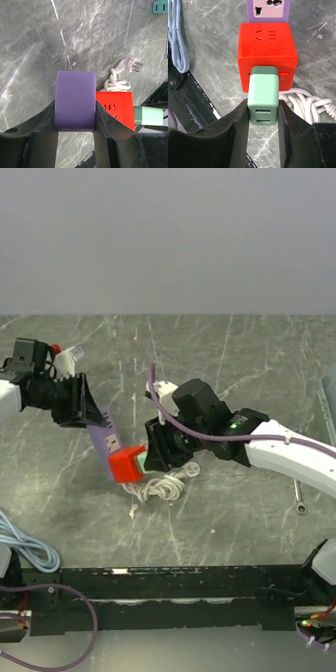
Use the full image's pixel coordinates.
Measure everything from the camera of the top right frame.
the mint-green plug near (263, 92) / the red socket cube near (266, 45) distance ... 0.052m
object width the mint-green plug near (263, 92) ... 0.025m
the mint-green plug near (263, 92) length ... 0.054m
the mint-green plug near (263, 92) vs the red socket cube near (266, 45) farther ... the red socket cube
